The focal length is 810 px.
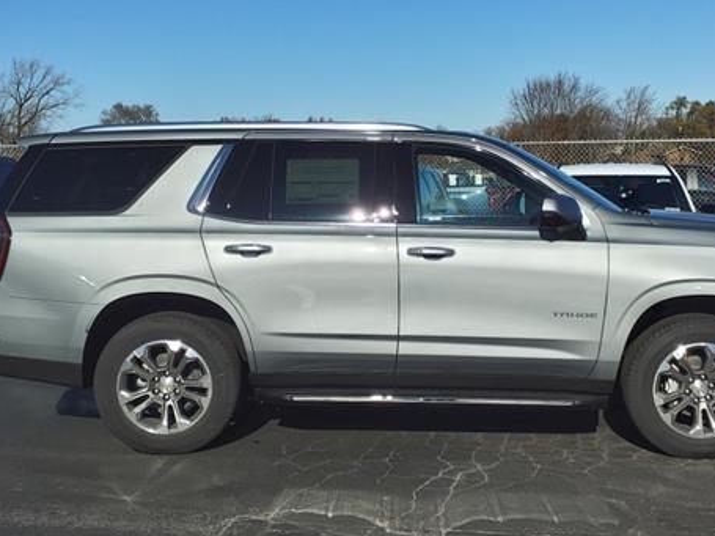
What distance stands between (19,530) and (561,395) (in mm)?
2872

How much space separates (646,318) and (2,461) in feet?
12.6

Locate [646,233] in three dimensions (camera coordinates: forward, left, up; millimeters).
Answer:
(4390, -1600, 192)

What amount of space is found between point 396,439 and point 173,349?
1.45m

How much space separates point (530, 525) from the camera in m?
3.73

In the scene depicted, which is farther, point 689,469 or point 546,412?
point 546,412

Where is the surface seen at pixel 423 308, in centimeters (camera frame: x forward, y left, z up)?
(449, -37, -23)

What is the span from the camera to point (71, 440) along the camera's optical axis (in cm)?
518

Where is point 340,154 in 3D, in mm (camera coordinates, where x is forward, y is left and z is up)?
(4713, 99, 658)

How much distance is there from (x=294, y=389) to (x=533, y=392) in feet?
4.53

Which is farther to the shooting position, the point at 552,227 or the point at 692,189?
the point at 692,189

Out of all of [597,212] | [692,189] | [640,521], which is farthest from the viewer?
[692,189]

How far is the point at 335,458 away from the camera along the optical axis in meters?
4.69

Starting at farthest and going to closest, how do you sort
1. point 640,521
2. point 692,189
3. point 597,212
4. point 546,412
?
1. point 692,189
2. point 546,412
3. point 597,212
4. point 640,521

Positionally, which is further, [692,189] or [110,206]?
[692,189]

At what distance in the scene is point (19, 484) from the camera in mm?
4498

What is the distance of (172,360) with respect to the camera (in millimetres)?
4729

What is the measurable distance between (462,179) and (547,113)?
38.6 m

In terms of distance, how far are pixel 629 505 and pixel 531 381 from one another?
874 millimetres

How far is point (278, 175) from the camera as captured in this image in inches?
187

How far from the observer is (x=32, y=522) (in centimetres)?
398

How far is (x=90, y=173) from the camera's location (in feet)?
16.2

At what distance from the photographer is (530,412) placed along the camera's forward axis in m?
5.42
